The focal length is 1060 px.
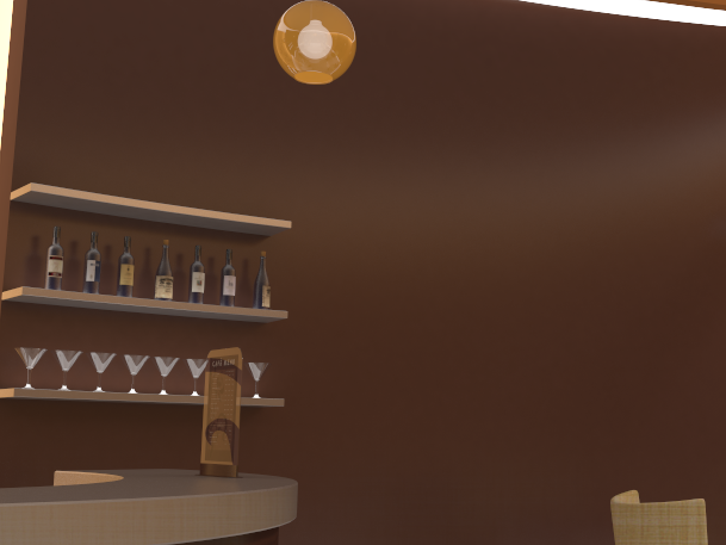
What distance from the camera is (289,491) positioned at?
2878 mm

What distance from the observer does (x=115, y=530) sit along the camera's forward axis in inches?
85.0

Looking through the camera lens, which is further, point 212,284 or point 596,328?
point 596,328

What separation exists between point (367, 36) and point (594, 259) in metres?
1.81

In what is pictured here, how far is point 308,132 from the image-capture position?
5616mm

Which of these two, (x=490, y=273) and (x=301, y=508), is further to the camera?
(x=490, y=273)

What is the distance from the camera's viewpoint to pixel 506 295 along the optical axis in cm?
589

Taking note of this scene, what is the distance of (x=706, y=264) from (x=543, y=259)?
1.03 metres

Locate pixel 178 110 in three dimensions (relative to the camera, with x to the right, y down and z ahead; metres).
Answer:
(-0.91, -0.80, 5.29)

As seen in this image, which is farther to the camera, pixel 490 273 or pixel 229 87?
pixel 490 273

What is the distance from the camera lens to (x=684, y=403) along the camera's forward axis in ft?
19.8

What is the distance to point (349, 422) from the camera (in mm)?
5496

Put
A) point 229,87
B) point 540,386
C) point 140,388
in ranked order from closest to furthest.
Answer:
point 140,388
point 229,87
point 540,386

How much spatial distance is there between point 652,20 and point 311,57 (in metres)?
3.40

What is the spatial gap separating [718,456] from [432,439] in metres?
1.73

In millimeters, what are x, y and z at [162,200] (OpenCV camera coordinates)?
(-965, -347, 5193)

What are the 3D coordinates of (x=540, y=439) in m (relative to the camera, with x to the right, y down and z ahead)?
(0.99, 0.93, 5.82)

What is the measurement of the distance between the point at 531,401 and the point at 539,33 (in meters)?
2.16

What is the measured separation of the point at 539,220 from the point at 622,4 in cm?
150

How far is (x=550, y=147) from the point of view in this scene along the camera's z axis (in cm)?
610

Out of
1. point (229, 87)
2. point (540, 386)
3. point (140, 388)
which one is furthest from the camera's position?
point (540, 386)

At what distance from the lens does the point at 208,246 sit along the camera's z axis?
528 centimetres

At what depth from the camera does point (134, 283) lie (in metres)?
5.07
